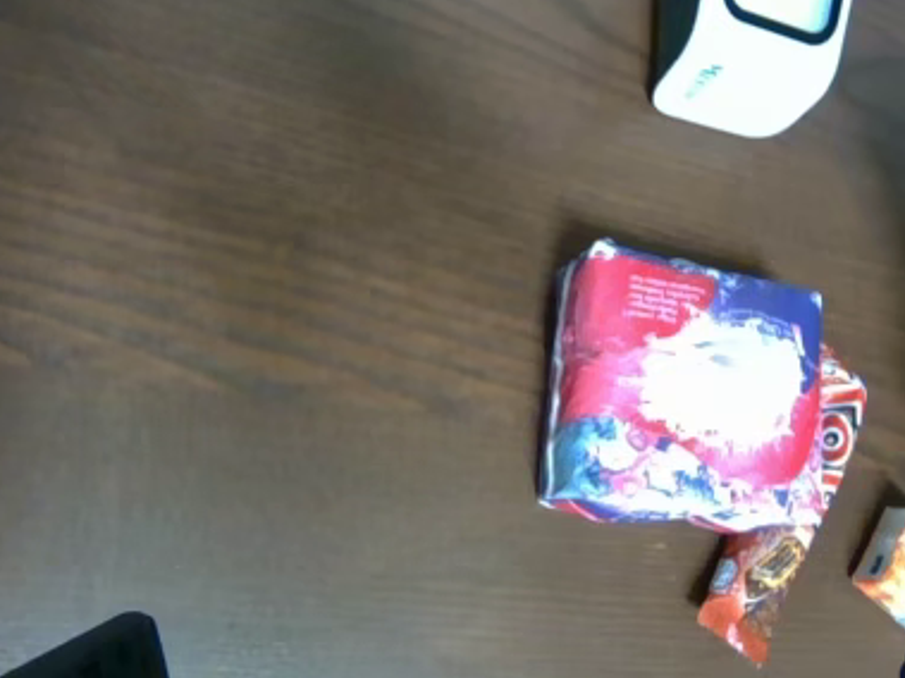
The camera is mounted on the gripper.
Q1. To center the gripper on the red snack packet at <765, 552>, go left or right?
A1. right

Q2. How far should the end effector advance along its axis to be level with the red snack packet at <765, 552>?
A2. 241 mm

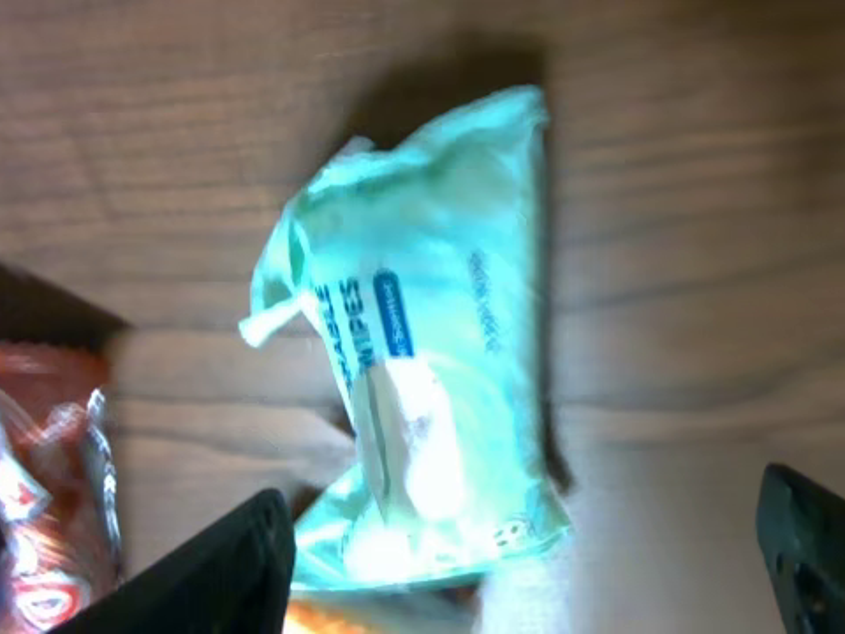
Q3. To center the gripper on the teal packet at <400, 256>, go left or right?
A3. left

Q4. How far should the end effector advance along its axis to be level with the teal packet?
A4. 32 mm

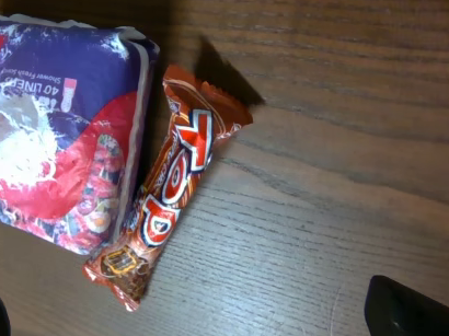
Q5. To center the gripper on the wrapper at <208, 115>, go left or right?
A5. right

Q6. How far should the end effector advance along its axis to be level with the wrapper at <208, 115>?
A6. 108 mm

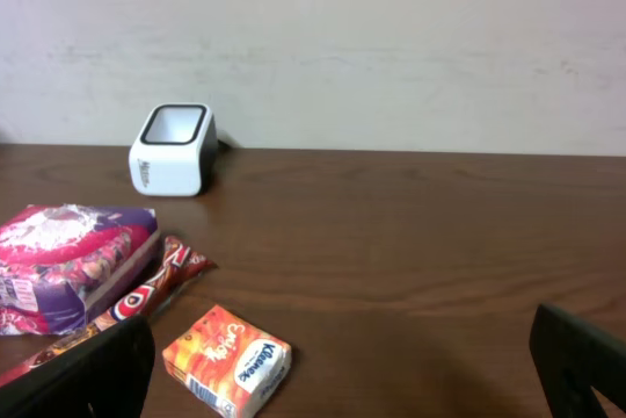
Q7. To center the gripper on the red snack packet at <183, 262>, go left or right?
A7. left

Q8. How far should the end effector advance along its axis to be level with the red snack packet at <183, 262>?
A8. 206 mm

